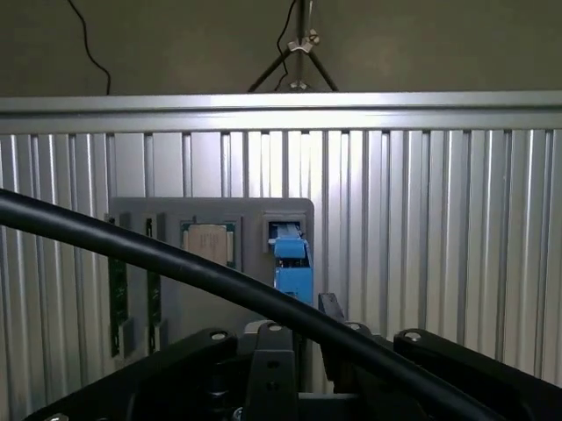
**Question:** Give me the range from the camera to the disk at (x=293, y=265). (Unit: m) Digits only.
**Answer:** 0.192

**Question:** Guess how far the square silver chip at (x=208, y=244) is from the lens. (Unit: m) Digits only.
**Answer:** 0.335

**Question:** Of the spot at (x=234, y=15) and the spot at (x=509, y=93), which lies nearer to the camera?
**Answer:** spot at (x=509, y=93)

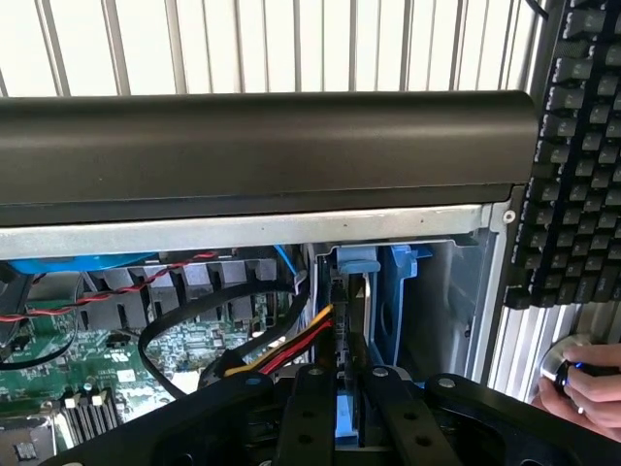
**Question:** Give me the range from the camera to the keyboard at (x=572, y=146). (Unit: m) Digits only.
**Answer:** 0.280

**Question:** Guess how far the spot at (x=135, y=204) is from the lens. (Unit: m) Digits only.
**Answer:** 0.122

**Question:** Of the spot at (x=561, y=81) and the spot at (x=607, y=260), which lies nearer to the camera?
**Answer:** spot at (x=561, y=81)

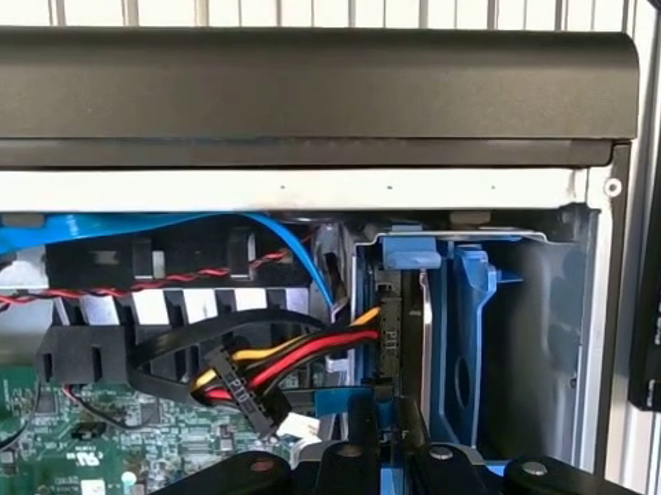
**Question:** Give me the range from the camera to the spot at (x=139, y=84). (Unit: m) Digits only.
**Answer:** 0.140

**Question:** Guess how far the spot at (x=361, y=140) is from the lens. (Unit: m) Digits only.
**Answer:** 0.143

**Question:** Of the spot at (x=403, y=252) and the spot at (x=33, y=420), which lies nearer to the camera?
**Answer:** spot at (x=403, y=252)

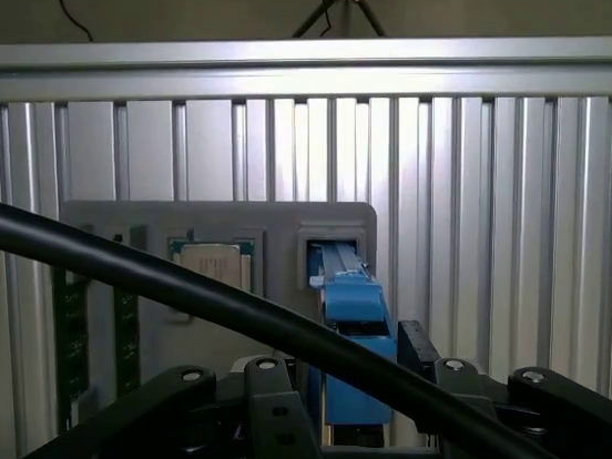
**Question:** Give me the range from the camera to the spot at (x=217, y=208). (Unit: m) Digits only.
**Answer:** 0.283

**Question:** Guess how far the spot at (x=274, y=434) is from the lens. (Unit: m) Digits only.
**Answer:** 0.078

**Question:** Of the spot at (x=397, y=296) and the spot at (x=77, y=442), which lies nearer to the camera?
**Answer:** spot at (x=77, y=442)

